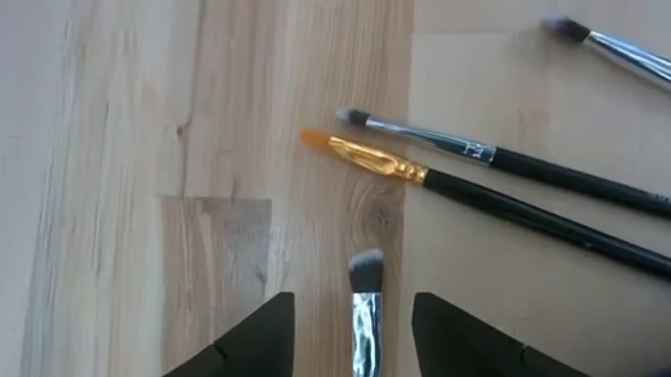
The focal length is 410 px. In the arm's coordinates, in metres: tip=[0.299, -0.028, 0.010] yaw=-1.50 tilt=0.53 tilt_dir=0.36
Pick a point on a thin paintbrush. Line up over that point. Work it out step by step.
Thin paintbrush: at (366, 344)
Spot straight below the gripper: (369, 304)
Gap right in the image ≈ -0.001 m
Gap up in the image ≈ -0.013 m
Image right, in the arm's axes = (cos(yaw), sin(yaw)) = (cos(-1.50), sin(-1.50)) = (0.071, -0.997)
Image up, in the arm's axes = (-sin(yaw), cos(yaw)) = (0.997, 0.071)
Move = gap right * image right + gap up * image up = -0.001 * (0.071, -0.997) + (-0.013) * (0.997, 0.071) = (-0.013, 0.000) m
Target = tip + move = (0.299, -0.028) + (-0.013, 0.000) = (0.286, -0.028) m
Length of the move = sqrt((-0.013)^2 + 0.000^2) = 0.013 m
Lined up before moving (within 0.02 m)? 0.013 < 0.02, so yes
